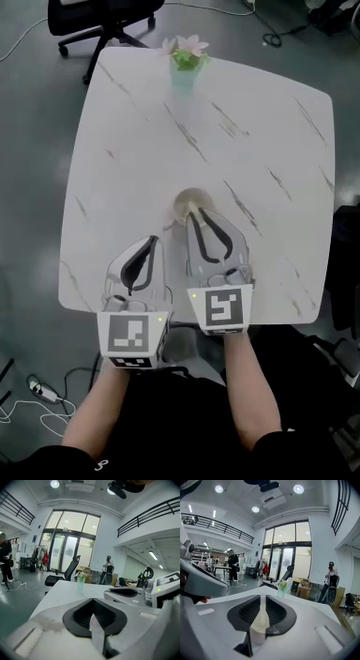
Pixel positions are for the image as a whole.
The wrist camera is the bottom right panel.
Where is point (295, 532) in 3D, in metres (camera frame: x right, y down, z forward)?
(1.668, -2.302, 2.784)

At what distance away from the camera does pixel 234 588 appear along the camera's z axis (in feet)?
5.42

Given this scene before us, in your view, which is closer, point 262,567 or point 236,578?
point 236,578

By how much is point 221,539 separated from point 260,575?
387.4 cm

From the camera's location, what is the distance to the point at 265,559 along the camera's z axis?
3629 mm

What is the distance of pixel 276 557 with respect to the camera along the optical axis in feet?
11.66

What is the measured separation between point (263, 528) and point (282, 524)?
166.9 centimetres

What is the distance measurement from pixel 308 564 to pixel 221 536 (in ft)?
18.07

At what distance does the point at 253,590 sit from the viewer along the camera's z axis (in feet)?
1.49

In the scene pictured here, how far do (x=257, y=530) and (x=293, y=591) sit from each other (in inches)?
230.91

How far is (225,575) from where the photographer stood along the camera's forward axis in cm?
261.4

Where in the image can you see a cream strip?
(261, 616)

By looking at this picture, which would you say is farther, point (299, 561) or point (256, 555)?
point (256, 555)

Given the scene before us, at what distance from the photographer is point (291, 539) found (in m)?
2.97

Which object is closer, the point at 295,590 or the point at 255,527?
the point at 295,590

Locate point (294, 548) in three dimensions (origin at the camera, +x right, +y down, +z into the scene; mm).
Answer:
(1450, -1230, 2898)

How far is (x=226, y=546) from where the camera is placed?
3904 mm

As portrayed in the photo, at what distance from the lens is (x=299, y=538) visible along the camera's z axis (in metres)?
2.68
